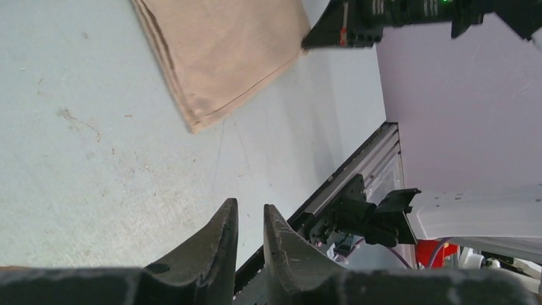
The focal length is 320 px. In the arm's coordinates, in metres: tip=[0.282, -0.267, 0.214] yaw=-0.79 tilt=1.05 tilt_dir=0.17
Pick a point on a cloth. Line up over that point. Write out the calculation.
Cloth: at (225, 34)
Where the gripper would land: (93, 177)
Offset right in the picture ≈ 0.154 m
Offset up in the picture ≈ 0.158 m
Picture right, in the arm's axes = (cos(yaw), sin(yaw)) = (cos(-0.79), sin(-0.79)) = (0.704, -0.710)
Picture up, in the arm's axes = (-sin(yaw), cos(yaw)) = (0.710, 0.704)
Move = offset right * picture right + offset up * picture up = 0.154 * (0.704, -0.710) + 0.158 * (0.710, 0.704) = (0.221, 0.002) m
Goal = tip + move = (0.282, -0.267) + (0.221, 0.002) = (0.503, -0.265) m
Length of the move = sqrt(0.221^2 + 0.002^2) = 0.221 m
Lined up before moving (within 0.02 m)? 0.221 >= 0.02, so no
